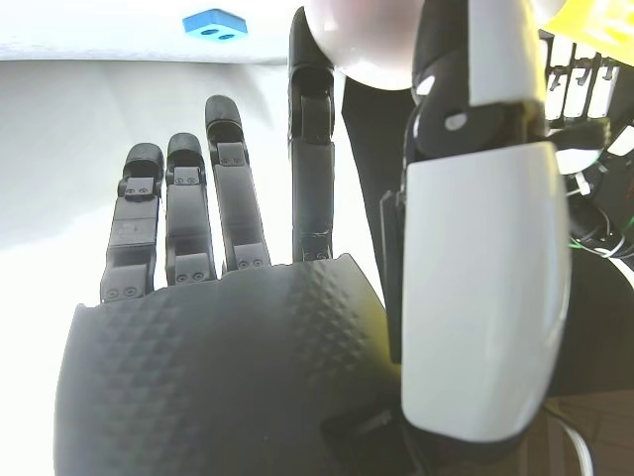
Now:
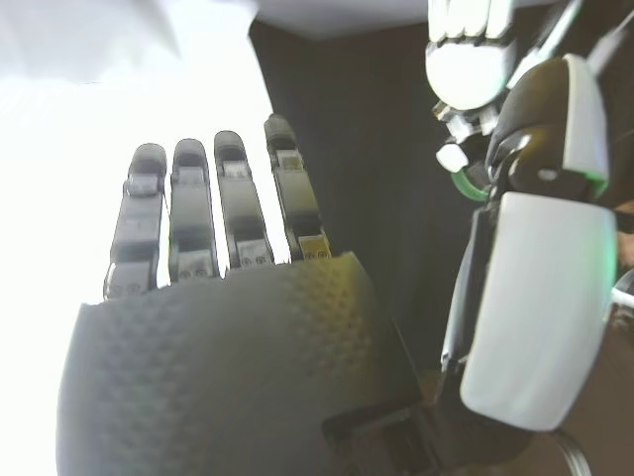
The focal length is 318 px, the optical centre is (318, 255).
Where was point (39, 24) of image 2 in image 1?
[111, 156]
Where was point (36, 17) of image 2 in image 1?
[107, 151]
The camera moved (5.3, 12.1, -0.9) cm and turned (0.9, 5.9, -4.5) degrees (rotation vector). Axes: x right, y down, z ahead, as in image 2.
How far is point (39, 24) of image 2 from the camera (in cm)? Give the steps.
In image 1: (111, 156)
Lens distortion: too large to triangulate
Depth by eye ≈ 28.7 cm
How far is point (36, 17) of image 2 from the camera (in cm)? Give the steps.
In image 1: (107, 151)
Lens distortion: too large to triangulate
Depth by eye ≈ 28.4 cm
